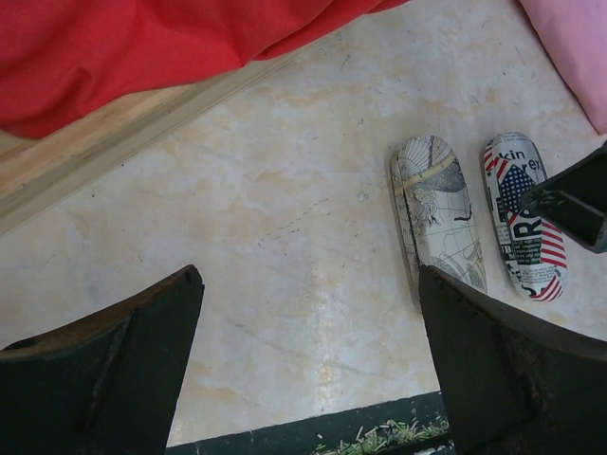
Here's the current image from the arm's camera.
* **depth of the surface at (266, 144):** 29 cm
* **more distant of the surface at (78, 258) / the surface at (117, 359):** the surface at (78, 258)
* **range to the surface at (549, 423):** 7 cm
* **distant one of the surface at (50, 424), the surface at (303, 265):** the surface at (303, 265)
